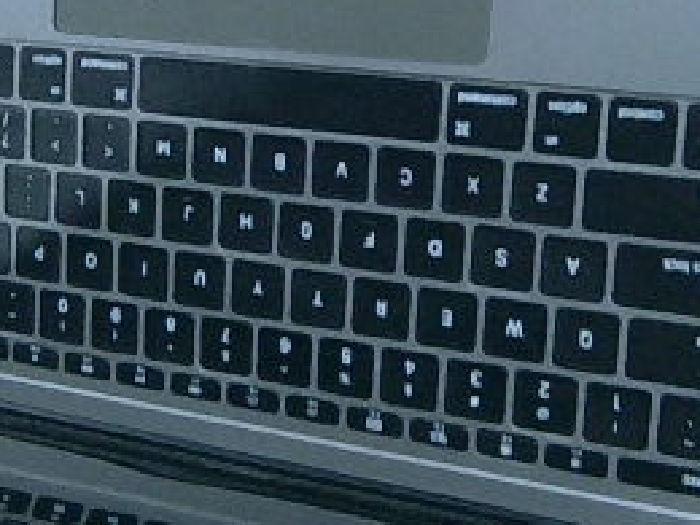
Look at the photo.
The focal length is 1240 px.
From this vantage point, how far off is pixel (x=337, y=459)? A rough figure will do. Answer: 36 centimeters or so.
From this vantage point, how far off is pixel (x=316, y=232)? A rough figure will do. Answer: 35 centimeters or so.
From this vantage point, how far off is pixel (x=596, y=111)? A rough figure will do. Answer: 32 centimeters or so.
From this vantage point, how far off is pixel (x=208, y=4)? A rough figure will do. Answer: 35 centimeters or so.
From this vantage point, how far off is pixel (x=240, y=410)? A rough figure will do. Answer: 37 centimeters or so.
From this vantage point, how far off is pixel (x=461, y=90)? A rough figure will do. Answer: 33 centimeters or so.
